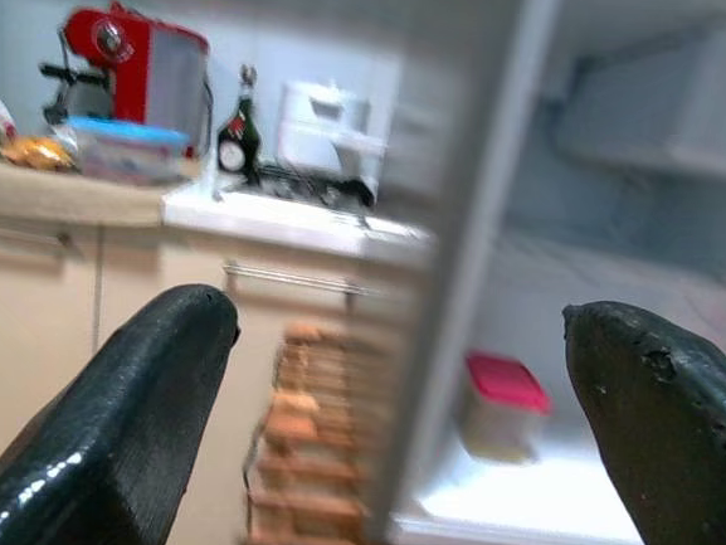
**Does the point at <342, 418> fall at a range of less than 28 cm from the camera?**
Nope

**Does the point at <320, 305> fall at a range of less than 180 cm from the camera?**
Yep

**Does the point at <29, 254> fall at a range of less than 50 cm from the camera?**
Nope

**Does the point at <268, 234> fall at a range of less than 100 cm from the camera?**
Yep

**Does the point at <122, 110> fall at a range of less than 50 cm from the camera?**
Nope

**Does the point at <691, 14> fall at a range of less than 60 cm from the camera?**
Yep

